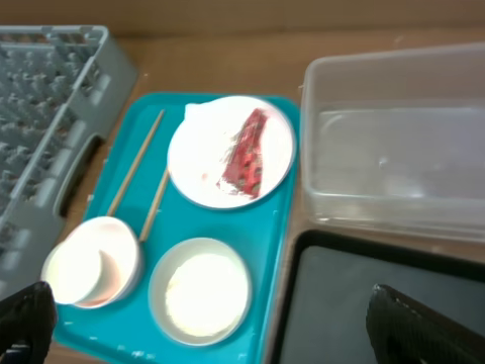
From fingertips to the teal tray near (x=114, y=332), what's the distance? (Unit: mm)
The gap is 395 millimeters.

